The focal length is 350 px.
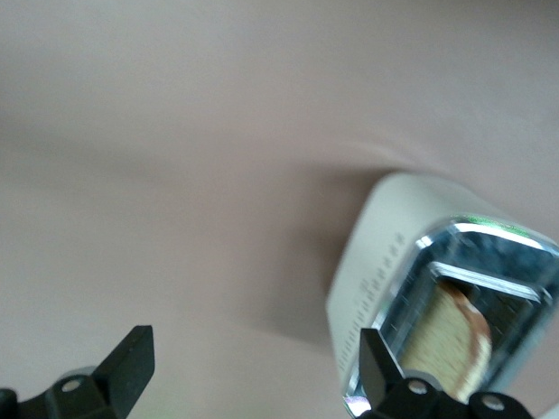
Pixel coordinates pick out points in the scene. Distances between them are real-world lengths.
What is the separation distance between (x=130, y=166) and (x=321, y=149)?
0.808 ft

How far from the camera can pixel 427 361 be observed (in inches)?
12.38

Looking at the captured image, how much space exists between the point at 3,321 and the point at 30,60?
15.45 inches

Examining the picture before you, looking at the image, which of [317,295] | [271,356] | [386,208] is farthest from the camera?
[271,356]

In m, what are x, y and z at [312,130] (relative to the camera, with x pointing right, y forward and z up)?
(0.042, 0.434, 0.098)

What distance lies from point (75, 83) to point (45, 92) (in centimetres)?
4.0

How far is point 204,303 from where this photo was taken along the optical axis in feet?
1.712

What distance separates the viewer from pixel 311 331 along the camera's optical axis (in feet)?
1.762

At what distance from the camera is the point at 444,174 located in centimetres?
45.0

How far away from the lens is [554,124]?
1.400 feet

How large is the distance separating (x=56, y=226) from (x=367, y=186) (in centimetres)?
42.7

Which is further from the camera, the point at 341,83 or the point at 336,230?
the point at 336,230

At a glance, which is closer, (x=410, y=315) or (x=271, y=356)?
(x=410, y=315)

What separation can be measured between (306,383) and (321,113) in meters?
0.429

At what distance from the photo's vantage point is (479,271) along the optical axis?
29.5 centimetres

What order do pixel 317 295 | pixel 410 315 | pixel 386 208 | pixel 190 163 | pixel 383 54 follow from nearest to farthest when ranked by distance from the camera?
pixel 410 315 → pixel 386 208 → pixel 383 54 → pixel 190 163 → pixel 317 295

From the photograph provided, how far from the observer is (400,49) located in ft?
1.314

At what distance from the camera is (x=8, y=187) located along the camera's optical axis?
1.521 feet

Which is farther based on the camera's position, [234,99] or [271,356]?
[271,356]

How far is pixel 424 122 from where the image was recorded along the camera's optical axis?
16.86 inches

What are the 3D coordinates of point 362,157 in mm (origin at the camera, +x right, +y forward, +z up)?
(106, 445, 66)

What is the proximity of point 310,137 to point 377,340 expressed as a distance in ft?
1.098

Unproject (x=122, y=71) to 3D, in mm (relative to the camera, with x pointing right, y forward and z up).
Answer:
(-186, 413, 164)
